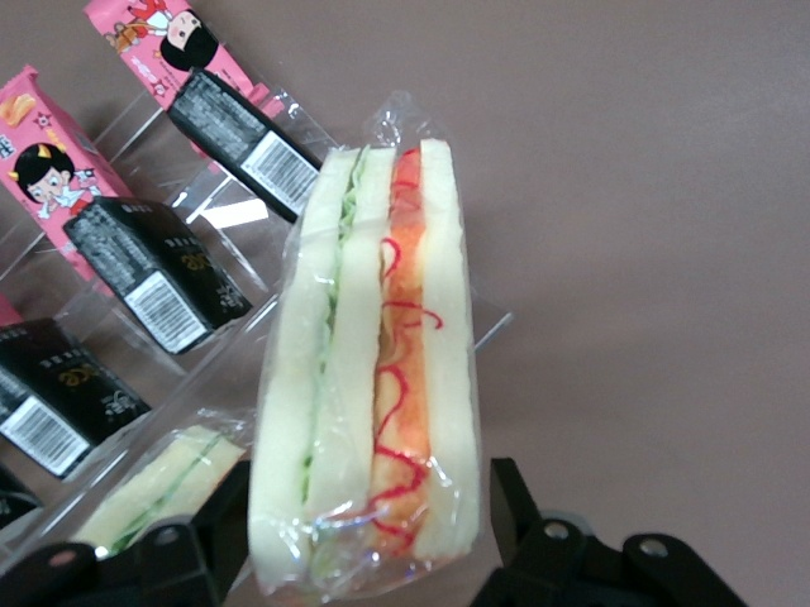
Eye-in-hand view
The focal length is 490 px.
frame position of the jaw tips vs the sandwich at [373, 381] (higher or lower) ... lower
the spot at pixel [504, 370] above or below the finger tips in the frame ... above
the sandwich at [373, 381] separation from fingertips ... 5 cm
